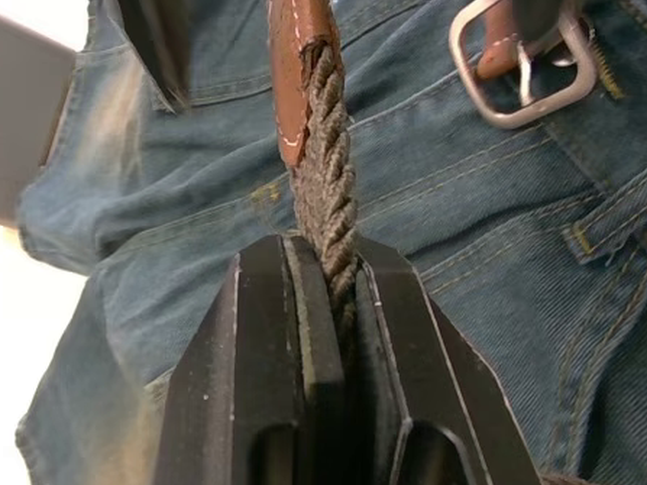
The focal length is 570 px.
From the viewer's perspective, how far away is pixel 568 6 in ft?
0.364

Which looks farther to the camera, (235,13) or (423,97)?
(235,13)

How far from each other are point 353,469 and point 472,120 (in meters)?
0.172

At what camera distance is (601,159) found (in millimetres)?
185

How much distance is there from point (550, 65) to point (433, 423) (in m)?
0.169

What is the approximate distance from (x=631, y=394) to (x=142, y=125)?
269 millimetres

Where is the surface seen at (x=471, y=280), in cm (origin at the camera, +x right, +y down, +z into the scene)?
(5.1, 1.3, 20.2)

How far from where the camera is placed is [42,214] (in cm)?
39.4

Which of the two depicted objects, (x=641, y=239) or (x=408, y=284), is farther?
(x=641, y=239)

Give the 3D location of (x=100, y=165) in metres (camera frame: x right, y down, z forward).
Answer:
(-0.149, -0.052, 0.373)

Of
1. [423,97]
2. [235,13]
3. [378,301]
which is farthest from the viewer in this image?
[235,13]

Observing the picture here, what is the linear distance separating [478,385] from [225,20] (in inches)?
11.64

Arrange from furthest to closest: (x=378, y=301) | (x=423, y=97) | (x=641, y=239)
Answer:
(x=423, y=97) > (x=641, y=239) > (x=378, y=301)

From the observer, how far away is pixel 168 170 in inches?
12.18

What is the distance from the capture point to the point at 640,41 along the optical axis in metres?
0.182

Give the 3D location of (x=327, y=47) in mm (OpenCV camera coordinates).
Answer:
(1, -31, 91)

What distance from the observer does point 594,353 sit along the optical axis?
0.576ft

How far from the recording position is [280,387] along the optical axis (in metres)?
0.057

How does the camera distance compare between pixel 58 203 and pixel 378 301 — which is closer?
pixel 378 301

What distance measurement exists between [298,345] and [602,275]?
146 millimetres

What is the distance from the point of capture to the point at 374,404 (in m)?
0.062

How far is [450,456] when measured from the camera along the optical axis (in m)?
0.056
